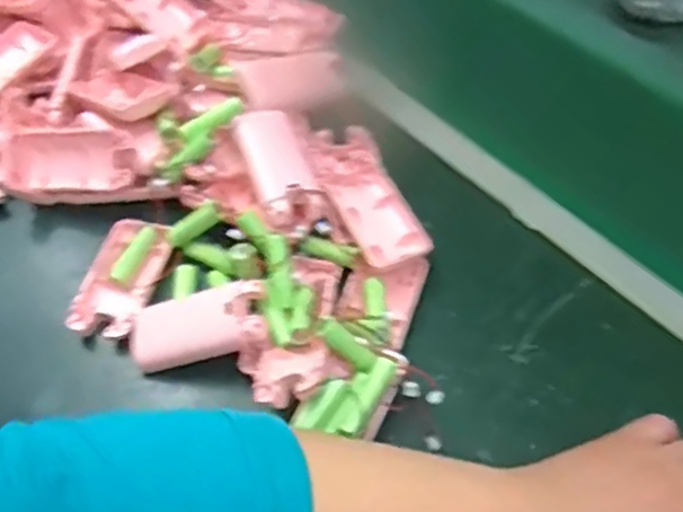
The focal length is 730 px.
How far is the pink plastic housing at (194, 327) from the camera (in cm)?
46.3
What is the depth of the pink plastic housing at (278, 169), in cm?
50.7
